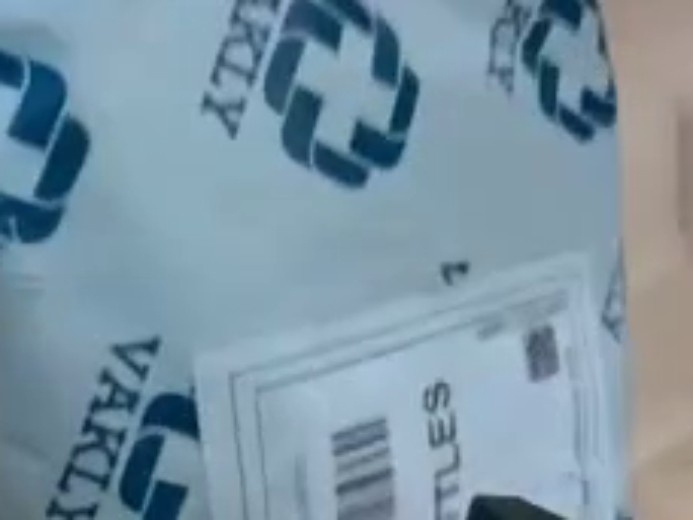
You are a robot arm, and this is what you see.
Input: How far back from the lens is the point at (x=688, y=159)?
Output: 33.7cm
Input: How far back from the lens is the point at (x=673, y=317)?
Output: 33.9cm
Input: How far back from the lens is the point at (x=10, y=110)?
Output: 10.8cm
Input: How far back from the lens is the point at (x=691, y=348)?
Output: 35.0cm
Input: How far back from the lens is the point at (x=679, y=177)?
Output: 33.3cm
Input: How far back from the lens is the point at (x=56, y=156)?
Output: 11.1cm
